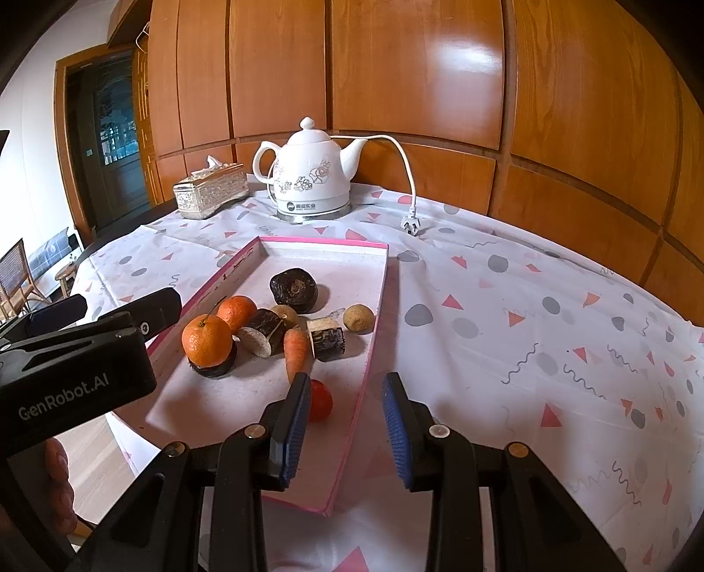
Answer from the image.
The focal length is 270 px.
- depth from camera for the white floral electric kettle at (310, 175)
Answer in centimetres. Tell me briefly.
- I'd say 43.3 cm.
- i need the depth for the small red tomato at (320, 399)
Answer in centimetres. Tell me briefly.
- Around 17.5 cm.
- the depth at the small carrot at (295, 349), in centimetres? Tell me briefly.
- The depth is 21.4 cm.
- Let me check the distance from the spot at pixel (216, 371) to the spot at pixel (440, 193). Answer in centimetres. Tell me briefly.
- 50.9 cm
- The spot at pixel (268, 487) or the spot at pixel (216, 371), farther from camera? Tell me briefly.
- the spot at pixel (216, 371)
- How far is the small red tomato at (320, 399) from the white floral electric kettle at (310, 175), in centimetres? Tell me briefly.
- approx 39.2 cm
